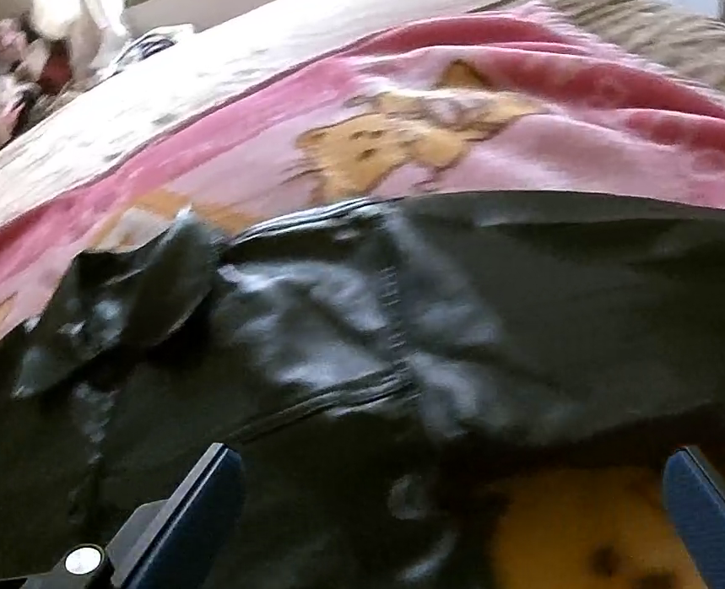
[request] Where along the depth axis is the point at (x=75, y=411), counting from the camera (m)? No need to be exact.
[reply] 0.29 metres, roughly.
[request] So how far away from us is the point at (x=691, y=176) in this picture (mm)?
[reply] Its depth is about 252 millimetres.
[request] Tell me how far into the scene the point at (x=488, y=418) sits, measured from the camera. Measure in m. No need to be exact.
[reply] Roughly 0.16 metres from the viewpoint.
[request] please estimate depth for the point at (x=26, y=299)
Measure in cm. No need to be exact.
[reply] Around 46 centimetres.
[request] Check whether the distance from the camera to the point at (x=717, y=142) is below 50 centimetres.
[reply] yes
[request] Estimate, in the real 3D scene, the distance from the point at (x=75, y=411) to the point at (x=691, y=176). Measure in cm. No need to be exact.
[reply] Roughly 40 centimetres.
